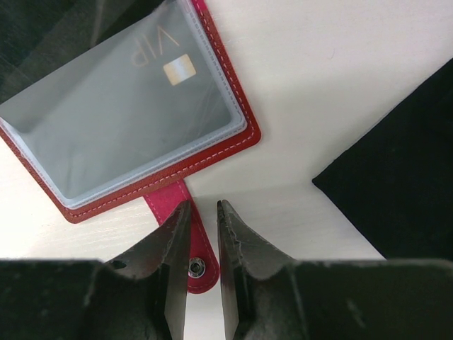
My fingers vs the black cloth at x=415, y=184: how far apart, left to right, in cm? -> right: 9.6cm
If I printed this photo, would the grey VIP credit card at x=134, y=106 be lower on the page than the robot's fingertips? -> no
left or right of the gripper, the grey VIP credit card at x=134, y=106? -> left
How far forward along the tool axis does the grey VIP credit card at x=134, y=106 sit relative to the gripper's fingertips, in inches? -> 0.6in
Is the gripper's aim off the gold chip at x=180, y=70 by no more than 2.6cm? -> no
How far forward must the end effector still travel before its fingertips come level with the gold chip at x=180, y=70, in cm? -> 2.4cm
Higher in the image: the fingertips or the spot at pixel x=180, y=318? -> the fingertips
